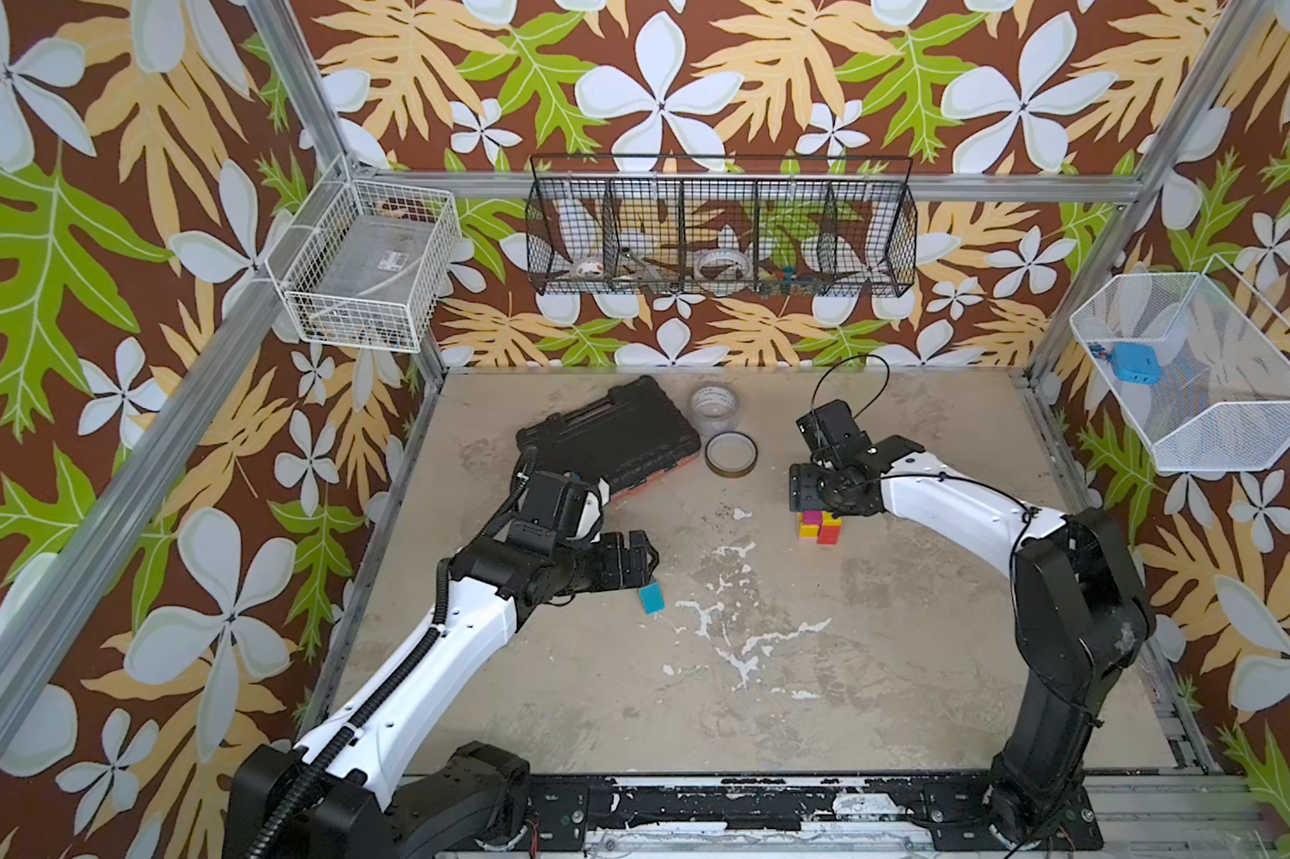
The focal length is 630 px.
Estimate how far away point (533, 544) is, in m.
0.628
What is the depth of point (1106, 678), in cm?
53.4
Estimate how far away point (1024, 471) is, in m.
1.086
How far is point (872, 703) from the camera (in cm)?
84.3
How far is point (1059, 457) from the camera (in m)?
1.147
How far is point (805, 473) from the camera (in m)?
0.863
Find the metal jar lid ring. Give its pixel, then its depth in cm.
(726, 449), 110.5 cm
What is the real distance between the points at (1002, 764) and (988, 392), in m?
0.736
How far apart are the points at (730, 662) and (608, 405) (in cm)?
49.0
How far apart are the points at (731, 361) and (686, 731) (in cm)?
69.9
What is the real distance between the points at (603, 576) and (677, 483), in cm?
34.7
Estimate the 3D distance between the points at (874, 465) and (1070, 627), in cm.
24.0
